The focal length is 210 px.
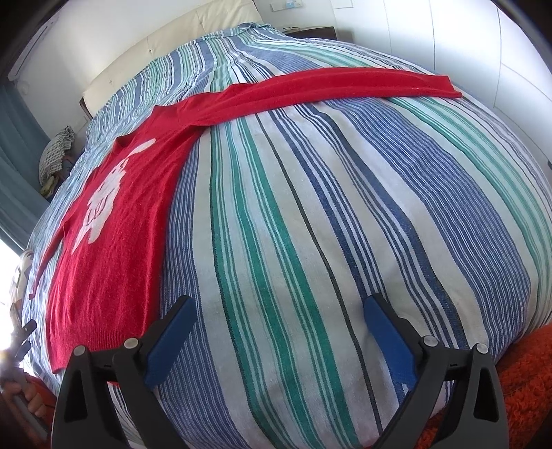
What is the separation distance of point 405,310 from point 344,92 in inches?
8.41

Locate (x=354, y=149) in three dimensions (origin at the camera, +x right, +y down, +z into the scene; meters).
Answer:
(0.055, -0.064, 0.139)

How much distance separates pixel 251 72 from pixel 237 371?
0.432 m

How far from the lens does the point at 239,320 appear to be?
106 millimetres

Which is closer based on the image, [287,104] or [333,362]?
[333,362]

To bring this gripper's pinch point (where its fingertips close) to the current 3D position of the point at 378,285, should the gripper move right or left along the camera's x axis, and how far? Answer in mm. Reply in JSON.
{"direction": "right", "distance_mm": 47}

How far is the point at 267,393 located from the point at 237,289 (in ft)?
0.195

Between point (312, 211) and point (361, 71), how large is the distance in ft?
0.686

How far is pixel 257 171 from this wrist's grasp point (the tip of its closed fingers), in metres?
0.094

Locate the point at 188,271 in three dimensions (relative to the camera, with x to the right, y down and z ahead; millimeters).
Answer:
(-59, 23, 129)

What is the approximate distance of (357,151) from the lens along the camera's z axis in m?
0.138

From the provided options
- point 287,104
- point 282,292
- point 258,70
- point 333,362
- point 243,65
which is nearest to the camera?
point 333,362

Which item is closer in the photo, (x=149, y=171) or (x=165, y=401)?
(x=165, y=401)

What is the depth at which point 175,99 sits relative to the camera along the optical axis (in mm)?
397

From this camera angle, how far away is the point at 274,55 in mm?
353

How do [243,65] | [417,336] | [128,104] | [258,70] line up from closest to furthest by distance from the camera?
[417,336] < [258,70] < [243,65] < [128,104]

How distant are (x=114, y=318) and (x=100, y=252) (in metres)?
0.091

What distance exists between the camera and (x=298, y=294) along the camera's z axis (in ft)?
0.337

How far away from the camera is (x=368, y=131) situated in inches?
5.71

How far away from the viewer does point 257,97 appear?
8.67 inches

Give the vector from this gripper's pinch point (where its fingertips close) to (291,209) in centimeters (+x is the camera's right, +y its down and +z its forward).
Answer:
(0.6, -5.4, 0.1)

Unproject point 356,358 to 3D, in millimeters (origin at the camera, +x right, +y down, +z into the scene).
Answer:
(35, 54, 80)

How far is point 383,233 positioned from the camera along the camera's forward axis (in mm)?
103

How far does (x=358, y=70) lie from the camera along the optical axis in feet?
0.613

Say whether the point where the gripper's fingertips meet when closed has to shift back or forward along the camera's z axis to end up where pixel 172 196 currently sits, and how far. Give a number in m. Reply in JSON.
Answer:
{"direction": "forward", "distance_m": 0.043}

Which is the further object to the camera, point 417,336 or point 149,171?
point 149,171

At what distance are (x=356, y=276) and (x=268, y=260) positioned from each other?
49mm
